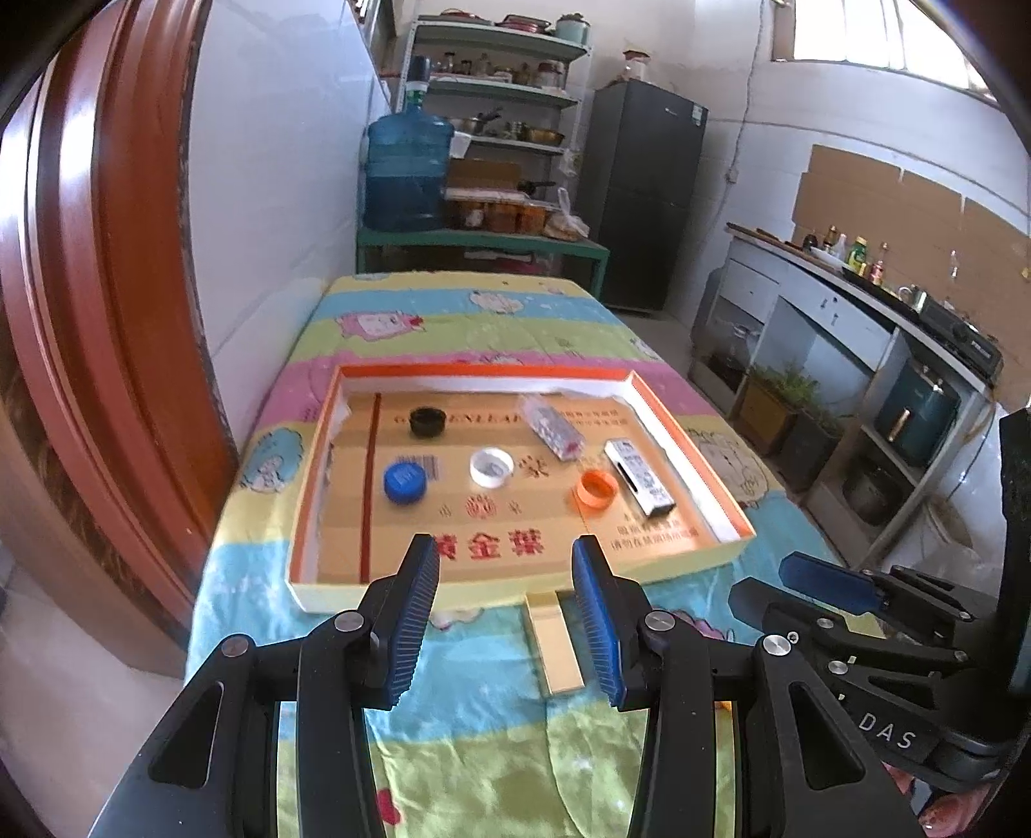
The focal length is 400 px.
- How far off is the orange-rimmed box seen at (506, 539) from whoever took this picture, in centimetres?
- 25.4cm, roughly.
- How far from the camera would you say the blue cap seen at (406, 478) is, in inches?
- About 10.2in from the camera.
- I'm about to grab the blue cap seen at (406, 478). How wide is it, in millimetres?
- Looks like 29mm.
